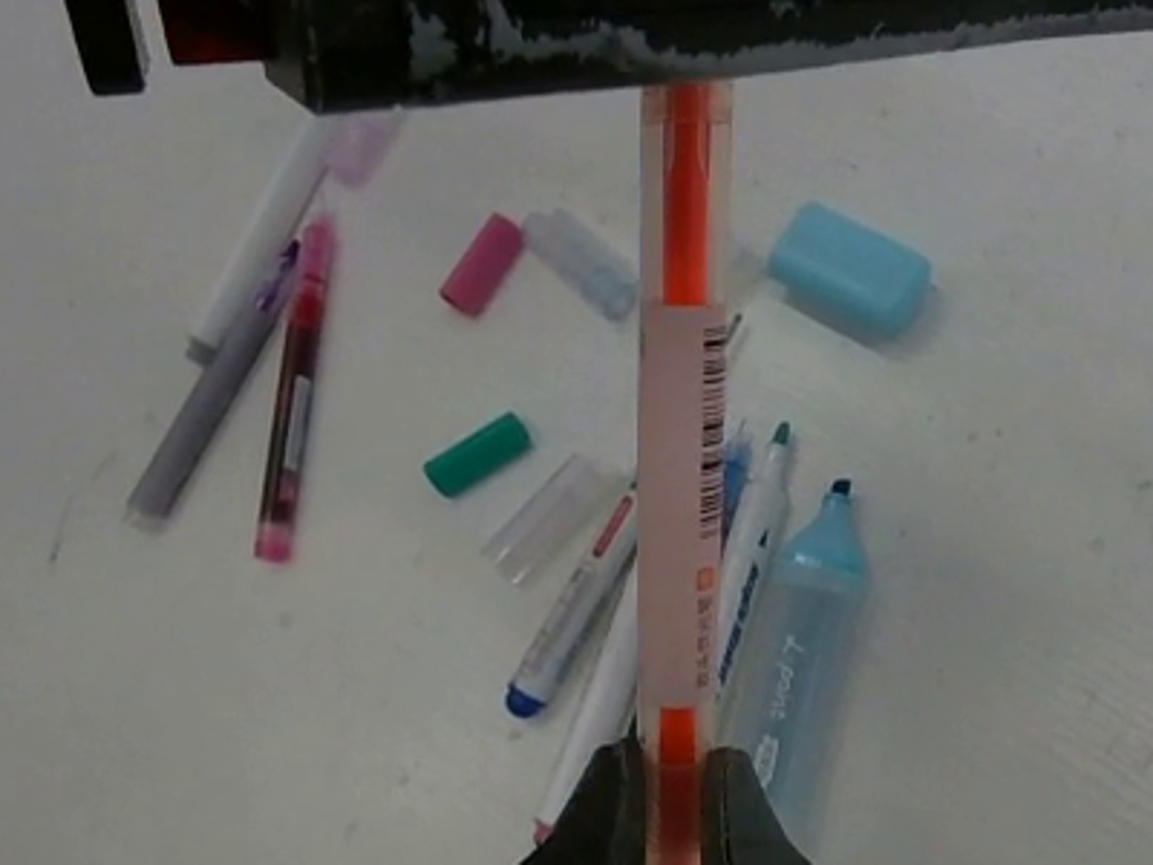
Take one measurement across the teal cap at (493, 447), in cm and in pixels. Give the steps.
True size: about 3.1 cm
Edge pixels: (434, 484), (525, 427)
Size in pixels = sqrt((525 - 434)^2 + (484 - 427)^2) = 107 px
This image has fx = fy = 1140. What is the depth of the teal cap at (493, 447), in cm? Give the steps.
Depth = focal length * true size / size in pixels = 1140 * 3.1 / 107 = 33.0 cm
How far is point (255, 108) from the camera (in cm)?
38.6
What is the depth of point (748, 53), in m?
0.076
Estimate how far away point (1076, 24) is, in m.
0.085
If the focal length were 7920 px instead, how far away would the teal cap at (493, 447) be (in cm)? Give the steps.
Depth = focal length * true size / size in pixels = 7920 * 3.1 / 107 = 229.5 cm
